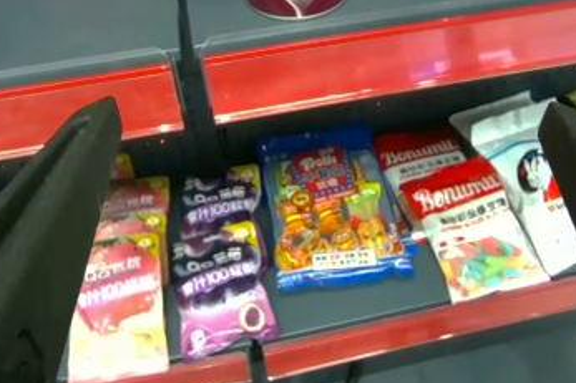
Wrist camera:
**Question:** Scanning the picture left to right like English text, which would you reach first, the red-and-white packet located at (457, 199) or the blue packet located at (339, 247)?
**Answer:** The blue packet

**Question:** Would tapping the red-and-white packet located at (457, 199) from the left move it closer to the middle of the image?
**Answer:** No

